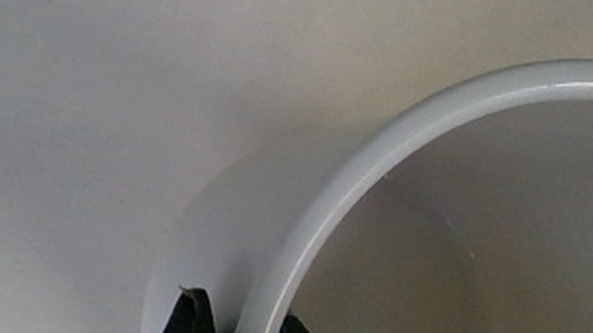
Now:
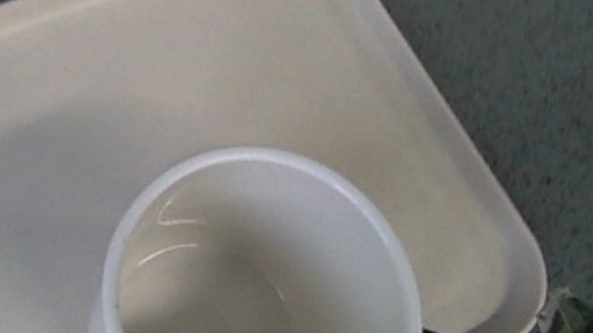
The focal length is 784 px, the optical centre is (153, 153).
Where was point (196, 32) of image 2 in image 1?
out of view
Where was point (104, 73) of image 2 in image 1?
out of view
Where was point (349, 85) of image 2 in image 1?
out of view
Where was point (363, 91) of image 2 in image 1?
out of view
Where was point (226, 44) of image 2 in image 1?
out of view
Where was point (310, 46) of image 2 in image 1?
out of view
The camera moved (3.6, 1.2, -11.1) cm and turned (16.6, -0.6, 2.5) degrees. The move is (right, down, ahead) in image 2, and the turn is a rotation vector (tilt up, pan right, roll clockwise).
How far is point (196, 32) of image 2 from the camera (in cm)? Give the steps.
Match in image 1: out of view, so can't triangulate
Depth by eye ~ 36.2 cm
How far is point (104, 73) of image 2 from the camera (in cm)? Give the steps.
Match in image 1: out of view, so can't triangulate
Depth by eye ~ 34.4 cm
